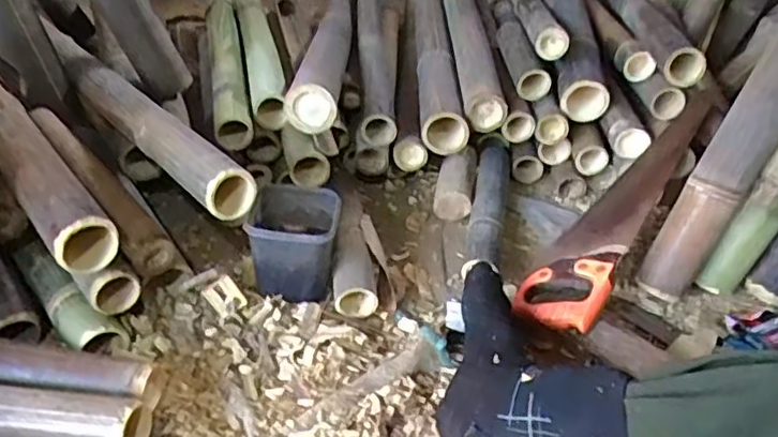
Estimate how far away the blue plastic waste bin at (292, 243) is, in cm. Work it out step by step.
Edges: (292, 185), (292, 302)
Physical size ≈ 15.6 cm
Apparent size = 302 − 185 = 117 px
Focal length ≈ 670 px
Depth = focal length × physical size / apparent size = 670 × 15.6 / 117 = 89.3 cm
